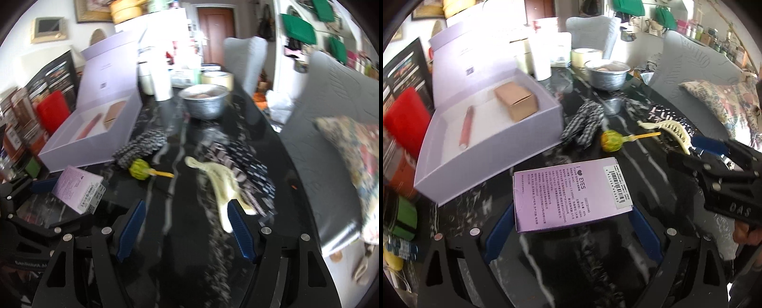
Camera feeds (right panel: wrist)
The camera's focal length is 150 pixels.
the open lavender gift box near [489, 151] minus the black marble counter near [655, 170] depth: -2.4cm
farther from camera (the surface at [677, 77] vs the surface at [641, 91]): The surface at [677, 77]
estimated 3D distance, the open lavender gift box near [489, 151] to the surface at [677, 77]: 55.9cm
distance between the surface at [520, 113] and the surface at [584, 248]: 20.7cm
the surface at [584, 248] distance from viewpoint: 12.2cm
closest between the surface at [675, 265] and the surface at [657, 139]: The surface at [675, 265]
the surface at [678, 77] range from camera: 33.3cm
